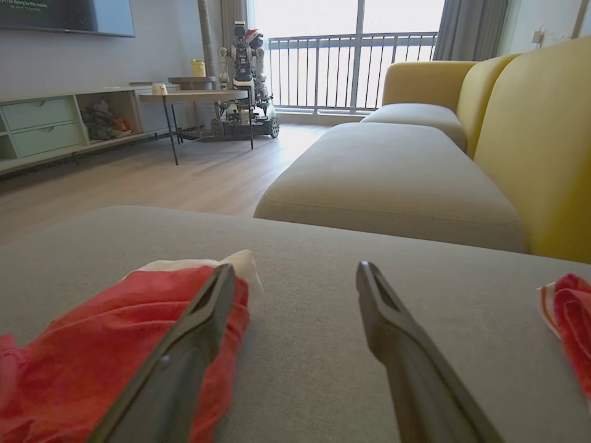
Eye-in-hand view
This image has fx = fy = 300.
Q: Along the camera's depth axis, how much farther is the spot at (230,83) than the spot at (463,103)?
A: It's 0.95 m farther away.
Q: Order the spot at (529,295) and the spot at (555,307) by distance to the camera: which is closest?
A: Closer: the spot at (555,307)
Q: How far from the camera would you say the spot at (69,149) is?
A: It's roughly 2.03 m from the lens.
